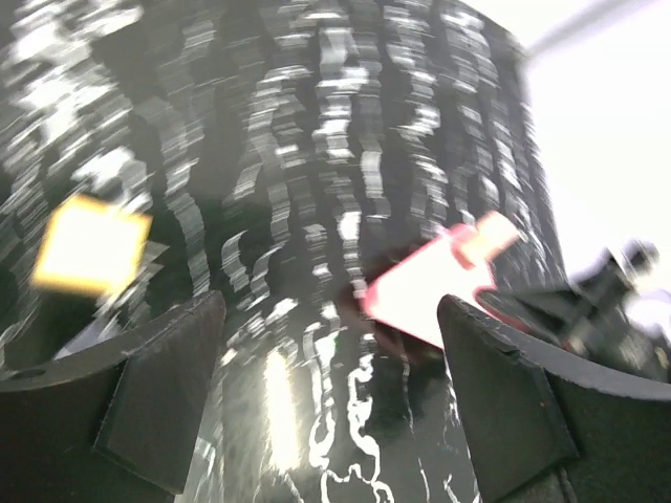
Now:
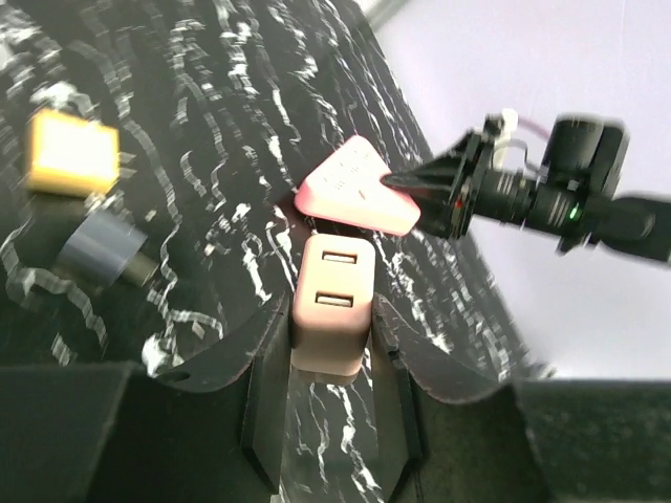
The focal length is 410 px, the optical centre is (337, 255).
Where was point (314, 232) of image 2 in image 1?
[368, 337]
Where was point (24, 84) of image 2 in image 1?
[77, 152]
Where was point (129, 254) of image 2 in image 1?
hidden
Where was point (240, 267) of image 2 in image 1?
[259, 382]
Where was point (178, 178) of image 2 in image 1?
[215, 268]
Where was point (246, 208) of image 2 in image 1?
[292, 304]
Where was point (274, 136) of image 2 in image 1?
[351, 212]
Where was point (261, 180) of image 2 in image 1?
[318, 270]
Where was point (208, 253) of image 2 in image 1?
[224, 363]
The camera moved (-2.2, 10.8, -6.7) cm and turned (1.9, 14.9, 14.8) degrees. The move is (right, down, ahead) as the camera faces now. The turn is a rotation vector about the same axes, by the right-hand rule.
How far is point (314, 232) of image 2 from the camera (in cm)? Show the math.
In image 1: (368, 337)
Lens distortion: small
Corrected for the turn = (368, 337) rotated by (-1.9, -14.9, -14.8) degrees = (284, 355)
Disparity in y = 355 - 232 = 123 px
Pixels from centre = 355 - 255 = 100 px
Depth = (focal length * move down - pixels from centre * move ahead) / disparity = (410 * 10.8 - 100 * (-6.7)) / 123 = (4428 - (-670)) / 123 = 5098 / 123 = 41.4 cm
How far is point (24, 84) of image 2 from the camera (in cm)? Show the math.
In image 1: (77, 152)
Lens distortion: small
Corrected for the turn = (77, 152) rotated by (-1.9, -14.9, -14.8) degrees = (-126, 245)
Disparity in y = 245 - 84 = 161 px
Pixels from centre = 245 - 255 = -10 px
Depth = (focal length * move down - pixels from centre * move ahead) / disparity = (410 * 10.8 - (-10) * (-6.7)) / 161 = (4428 - 67) / 161 = 4361 / 161 = 27.1 cm
